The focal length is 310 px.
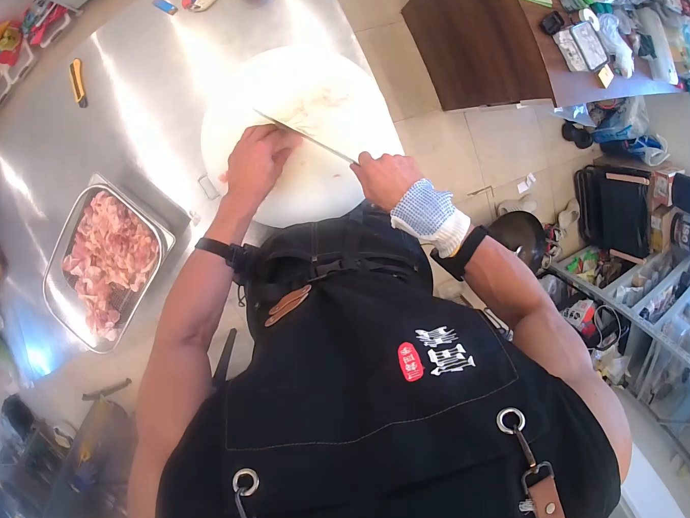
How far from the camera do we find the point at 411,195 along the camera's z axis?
447mm

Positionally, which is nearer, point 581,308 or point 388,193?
point 388,193

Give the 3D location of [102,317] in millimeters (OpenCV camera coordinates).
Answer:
(-581, 126, 571)

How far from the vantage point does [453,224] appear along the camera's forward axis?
0.432 meters

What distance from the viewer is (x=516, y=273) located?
1.309ft

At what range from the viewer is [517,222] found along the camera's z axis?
1.521 metres

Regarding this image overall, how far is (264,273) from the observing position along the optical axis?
0.477 metres

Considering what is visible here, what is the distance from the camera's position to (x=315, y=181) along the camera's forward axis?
59.8 centimetres

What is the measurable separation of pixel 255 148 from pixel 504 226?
1.467 meters

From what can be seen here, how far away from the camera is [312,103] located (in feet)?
1.751

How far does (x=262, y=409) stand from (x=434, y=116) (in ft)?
5.017

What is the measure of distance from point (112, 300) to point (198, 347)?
0.415 metres

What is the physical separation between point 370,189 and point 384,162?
4.8 cm

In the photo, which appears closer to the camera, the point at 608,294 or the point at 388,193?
the point at 388,193

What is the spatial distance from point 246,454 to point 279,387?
0.069 meters

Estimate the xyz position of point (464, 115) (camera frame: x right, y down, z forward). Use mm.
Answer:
(577, -705, 1331)

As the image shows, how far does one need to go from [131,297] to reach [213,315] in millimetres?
374

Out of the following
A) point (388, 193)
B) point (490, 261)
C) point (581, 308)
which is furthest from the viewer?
point (581, 308)

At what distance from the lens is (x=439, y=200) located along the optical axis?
437mm

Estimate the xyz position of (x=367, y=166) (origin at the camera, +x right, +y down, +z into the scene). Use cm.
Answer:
(3.4, -14.0, 46.2)

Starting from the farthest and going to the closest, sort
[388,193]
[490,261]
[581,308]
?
[581,308], [388,193], [490,261]

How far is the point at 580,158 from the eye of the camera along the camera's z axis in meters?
1.438
